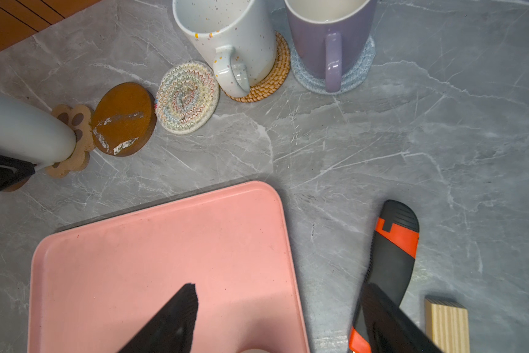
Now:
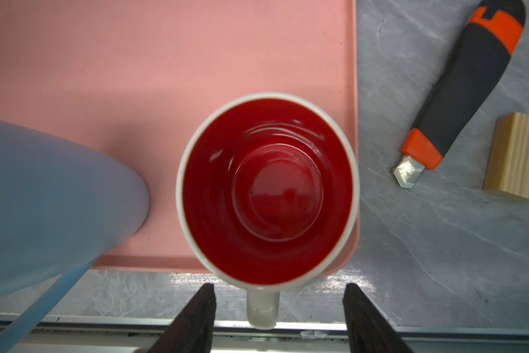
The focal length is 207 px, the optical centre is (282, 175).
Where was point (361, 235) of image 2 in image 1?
out of view
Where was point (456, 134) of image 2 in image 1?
hidden
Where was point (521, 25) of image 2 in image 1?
[416, 231]
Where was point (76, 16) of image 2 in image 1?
[105, 263]
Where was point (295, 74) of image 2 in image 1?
[256, 286]
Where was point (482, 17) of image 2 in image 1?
[383, 228]
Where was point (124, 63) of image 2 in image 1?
[139, 295]
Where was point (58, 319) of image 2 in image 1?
out of view
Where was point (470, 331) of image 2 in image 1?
out of view
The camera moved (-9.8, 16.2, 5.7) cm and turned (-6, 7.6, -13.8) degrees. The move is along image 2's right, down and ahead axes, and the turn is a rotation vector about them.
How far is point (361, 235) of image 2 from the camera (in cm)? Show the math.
Same point in image 1: out of view, so can't triangulate
Estimated depth ≈ 17.0 cm
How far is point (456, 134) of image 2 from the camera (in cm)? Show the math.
Same point in image 1: hidden, so can't triangulate
Estimated depth ≈ 16.0 cm
